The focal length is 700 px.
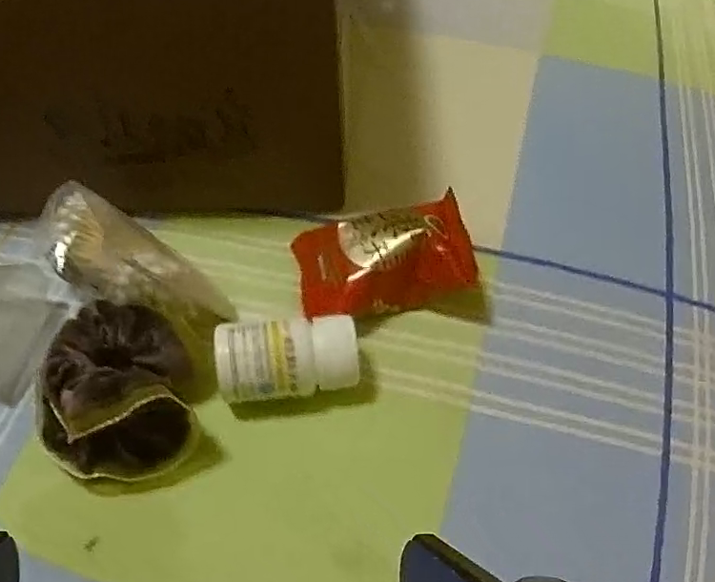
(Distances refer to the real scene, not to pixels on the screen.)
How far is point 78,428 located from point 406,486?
10.6 cm

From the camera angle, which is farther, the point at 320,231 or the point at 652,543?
the point at 320,231

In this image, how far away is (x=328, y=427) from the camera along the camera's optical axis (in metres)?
0.24

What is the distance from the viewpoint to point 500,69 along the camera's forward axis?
389 millimetres

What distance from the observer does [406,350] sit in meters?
0.26

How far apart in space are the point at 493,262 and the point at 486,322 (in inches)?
1.25

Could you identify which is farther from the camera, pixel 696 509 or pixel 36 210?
pixel 36 210

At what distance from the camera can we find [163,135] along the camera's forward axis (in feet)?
0.91

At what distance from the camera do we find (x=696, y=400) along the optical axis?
25.0 cm

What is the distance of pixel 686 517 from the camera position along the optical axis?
0.22 metres

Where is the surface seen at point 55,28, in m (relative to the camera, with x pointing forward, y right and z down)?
(0.236, -0.107, -0.101)

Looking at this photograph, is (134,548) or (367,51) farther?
(367,51)

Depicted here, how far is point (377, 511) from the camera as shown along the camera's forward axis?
8.68 inches

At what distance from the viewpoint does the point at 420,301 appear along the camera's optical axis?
274 millimetres

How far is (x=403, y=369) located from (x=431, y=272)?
37mm

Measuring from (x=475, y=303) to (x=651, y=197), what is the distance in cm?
11.8

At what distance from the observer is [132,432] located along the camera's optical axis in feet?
0.70

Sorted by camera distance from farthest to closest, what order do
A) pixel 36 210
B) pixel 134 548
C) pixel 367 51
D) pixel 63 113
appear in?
pixel 367 51, pixel 36 210, pixel 63 113, pixel 134 548

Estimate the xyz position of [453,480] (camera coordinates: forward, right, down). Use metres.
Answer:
(0.228, 0.033, 0.061)

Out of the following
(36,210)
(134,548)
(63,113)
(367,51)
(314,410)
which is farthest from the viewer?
(367,51)

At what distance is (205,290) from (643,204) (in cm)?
20.6

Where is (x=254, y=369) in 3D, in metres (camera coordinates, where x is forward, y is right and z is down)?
(0.231, -0.034, 0.026)

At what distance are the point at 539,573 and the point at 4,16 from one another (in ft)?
0.88
